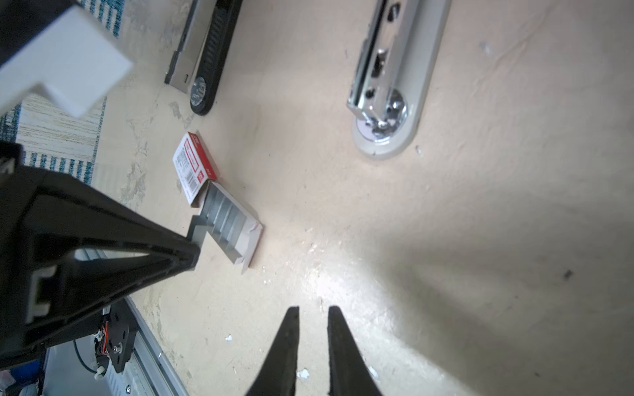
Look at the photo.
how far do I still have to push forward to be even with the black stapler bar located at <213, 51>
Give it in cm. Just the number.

20.5

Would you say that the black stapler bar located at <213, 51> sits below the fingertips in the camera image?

no

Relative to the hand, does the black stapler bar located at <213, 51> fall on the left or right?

left

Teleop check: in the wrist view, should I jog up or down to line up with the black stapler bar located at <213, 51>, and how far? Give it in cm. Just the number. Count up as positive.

10.8

